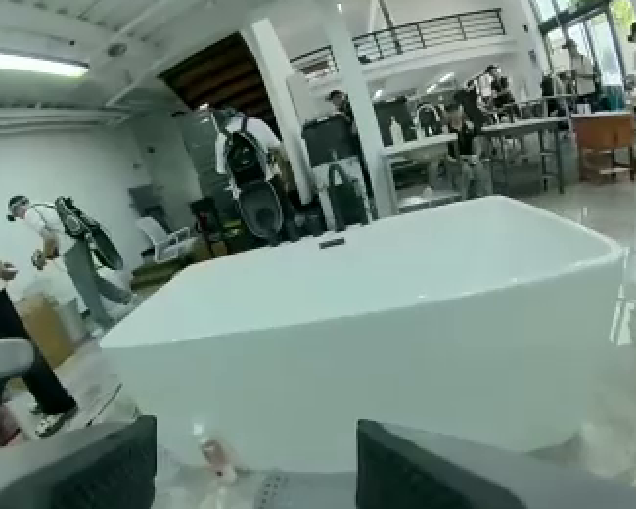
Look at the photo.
Am I right that the spot at x=136, y=235 is closer to the camera than the spot at x=351, y=200, or not?
Options: Yes | No
=> No
Am I right that the spot at x=447, y=122 is closer to the camera than the spot at x=435, y=410, or not?
Options: No | Yes
=> No
Distance of the spot at x=300, y=202 from the lens?
Options: 5.2 m | 2.4 m | 3.6 m
=> 3.6 m
The spot at x=157, y=59 — depth?
Options: 5.0 m | 2.9 m
=> 2.9 m
